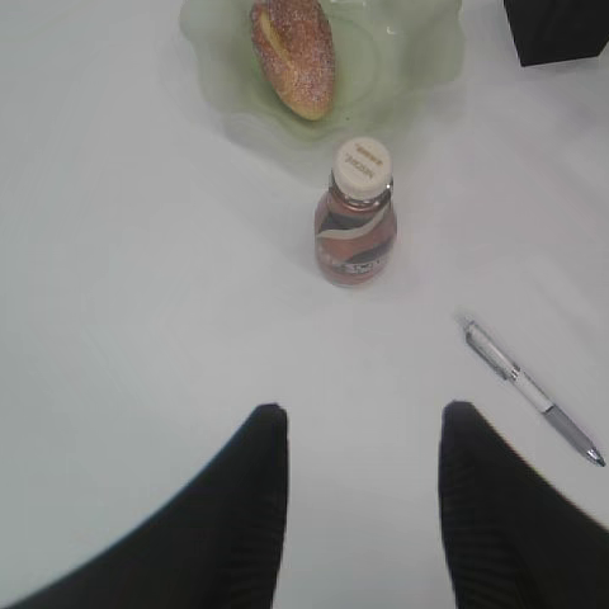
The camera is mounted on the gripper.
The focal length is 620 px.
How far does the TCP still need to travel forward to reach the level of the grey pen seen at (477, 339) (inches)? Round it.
Close to 13 inches.
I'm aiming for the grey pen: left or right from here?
Easy: right.
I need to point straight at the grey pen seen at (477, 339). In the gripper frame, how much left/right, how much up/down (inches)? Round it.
Move 4 inches right and 5 inches down.
